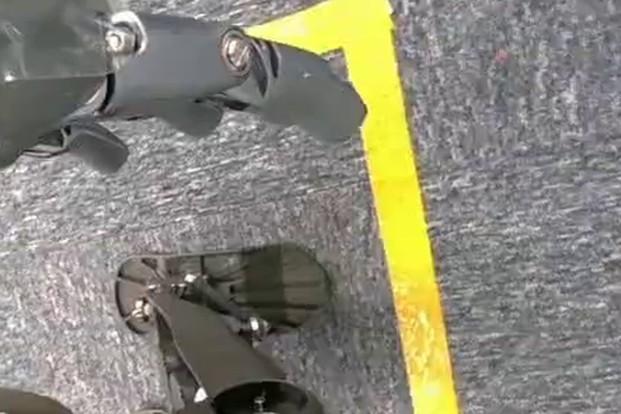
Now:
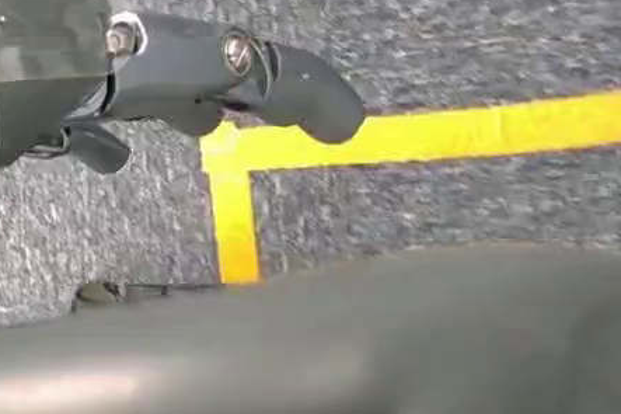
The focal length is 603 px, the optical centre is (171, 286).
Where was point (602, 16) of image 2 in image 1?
out of view
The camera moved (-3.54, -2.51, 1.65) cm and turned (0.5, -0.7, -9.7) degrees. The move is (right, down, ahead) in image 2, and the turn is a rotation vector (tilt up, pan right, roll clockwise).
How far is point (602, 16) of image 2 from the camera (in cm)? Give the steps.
Match in image 1: out of view, so can't triangulate
Estimated depth ≈ 25.6 cm
